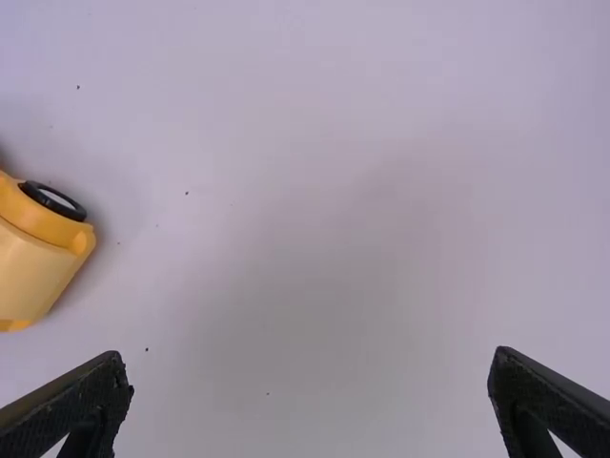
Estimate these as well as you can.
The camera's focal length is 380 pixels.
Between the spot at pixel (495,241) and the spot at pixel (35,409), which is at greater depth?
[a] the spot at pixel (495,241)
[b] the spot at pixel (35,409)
a
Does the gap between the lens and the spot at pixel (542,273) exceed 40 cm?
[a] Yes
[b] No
b
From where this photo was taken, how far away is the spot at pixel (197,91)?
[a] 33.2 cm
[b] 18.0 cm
b
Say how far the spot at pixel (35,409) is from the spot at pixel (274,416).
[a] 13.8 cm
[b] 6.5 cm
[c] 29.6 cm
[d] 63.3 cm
a
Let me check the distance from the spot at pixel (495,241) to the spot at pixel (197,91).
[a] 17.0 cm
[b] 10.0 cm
a
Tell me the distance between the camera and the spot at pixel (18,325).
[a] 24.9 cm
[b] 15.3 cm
b
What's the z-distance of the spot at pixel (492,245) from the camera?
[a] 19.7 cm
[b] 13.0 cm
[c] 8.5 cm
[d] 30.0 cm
a
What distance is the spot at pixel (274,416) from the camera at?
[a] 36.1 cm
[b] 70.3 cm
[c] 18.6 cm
c
